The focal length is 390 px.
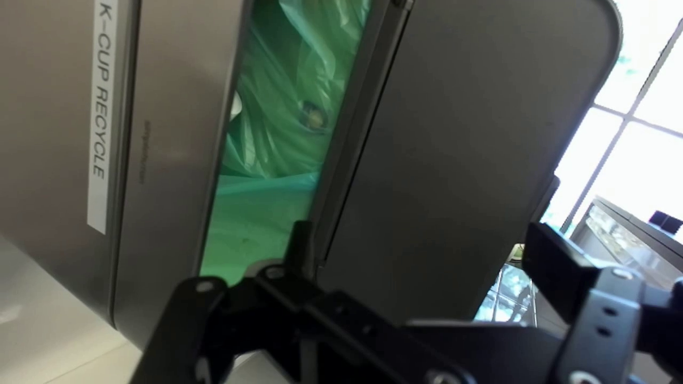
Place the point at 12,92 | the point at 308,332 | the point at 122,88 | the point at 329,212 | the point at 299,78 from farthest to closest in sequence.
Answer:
the point at 329,212 → the point at 299,78 → the point at 12,92 → the point at 122,88 → the point at 308,332

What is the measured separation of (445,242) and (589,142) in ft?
11.855

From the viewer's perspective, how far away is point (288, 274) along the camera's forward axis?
0.376 feet

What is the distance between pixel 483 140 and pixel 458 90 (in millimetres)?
31

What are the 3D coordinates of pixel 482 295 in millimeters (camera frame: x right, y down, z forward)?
(90, 67, 257)

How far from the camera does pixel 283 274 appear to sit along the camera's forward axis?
11.4cm

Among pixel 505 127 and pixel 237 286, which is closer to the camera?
pixel 237 286

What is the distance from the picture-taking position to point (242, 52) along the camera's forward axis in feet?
0.396

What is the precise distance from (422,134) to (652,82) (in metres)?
3.725

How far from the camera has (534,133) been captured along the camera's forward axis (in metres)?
0.214

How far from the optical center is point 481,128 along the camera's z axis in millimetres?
218

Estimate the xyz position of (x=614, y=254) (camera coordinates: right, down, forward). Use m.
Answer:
(0.717, 0.162, 1.043)

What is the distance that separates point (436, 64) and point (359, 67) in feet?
0.135

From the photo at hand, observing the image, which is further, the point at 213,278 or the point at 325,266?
the point at 325,266

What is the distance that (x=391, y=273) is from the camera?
26.2 centimetres

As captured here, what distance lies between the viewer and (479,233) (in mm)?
241

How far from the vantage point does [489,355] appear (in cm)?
8.6

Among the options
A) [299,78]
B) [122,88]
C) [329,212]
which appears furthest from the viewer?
[329,212]

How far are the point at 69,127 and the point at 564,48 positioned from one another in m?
0.232

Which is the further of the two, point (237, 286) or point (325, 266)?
point (325, 266)

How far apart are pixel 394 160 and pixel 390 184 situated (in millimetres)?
15

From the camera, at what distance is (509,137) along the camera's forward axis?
0.712ft

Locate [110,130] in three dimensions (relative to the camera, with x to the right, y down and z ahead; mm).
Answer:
(-91, -24, 153)
